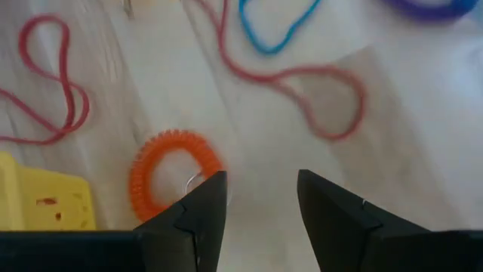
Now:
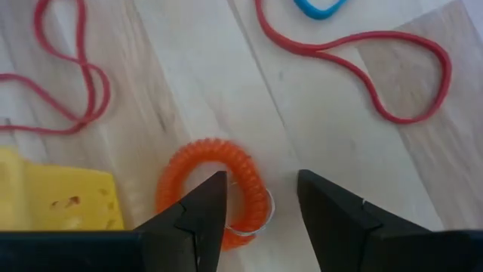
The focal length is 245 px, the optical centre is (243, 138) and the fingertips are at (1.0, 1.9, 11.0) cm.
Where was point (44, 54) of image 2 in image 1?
[26, 71]
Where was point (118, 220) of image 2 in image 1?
[90, 222]
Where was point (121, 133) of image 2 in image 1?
[97, 143]
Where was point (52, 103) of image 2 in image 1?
[33, 115]
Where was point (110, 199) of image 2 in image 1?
[85, 202]
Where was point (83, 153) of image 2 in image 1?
[60, 162]
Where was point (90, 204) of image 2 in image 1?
[68, 206]
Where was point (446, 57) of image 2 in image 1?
[363, 89]
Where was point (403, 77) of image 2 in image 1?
[333, 103]
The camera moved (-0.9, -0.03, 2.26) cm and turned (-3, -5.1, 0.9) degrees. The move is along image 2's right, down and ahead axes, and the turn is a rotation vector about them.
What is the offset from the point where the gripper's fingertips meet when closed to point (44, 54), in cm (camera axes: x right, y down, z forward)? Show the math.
Same point in image 1: (26, 71)
Lens distortion: small
Without the rotation = (26, 71) rotated by (3, 5.1, -0.9) degrees = (58, 65)
Shift in x = 58 - 44 = 14 px
Pixels from centre = 58 - 243 = -185 px
Depth = (focal length × move right - pixels from centre × move ahead) / shift = (245 × (-0.9) - (-185) × 2.26) / 14 = (-220.5 - (-418.1)) / 14 = 197.6 / 14 = 14.1 cm
Right of the camera ≈ -11.6 cm
Down from the camera ≈ -4.9 cm
From the fingertips = (right, down, depth) - fingertips = (-11.6, -4.9, 14.1) - (1.0, 1.9, 11.0) = (-12.6, -6.8, 3.1) cm
Between the fingers? no
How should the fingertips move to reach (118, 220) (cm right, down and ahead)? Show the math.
Same point in image 1: (90, 222)
Lens distortion: small, but the shift is too small to rely on once the turn is undone
Depth ≈ 11.5 cm
Right of the camera = (x - centre x) × depth / focal length = (118 - 243) × 11.5 / 245 = -5.9 cm
Down from the camera = (y - centre y) × depth / focal length = (220 - 138) × 11.5 / 245 = 3.8 cm
From the fingertips = (right, down, depth) - fingertips = (-5.9, 3.8, 11.5) - (1.0, 1.9, 11.0) = (-6.9, 1.9, 0.5) cm
Between the fingers? no
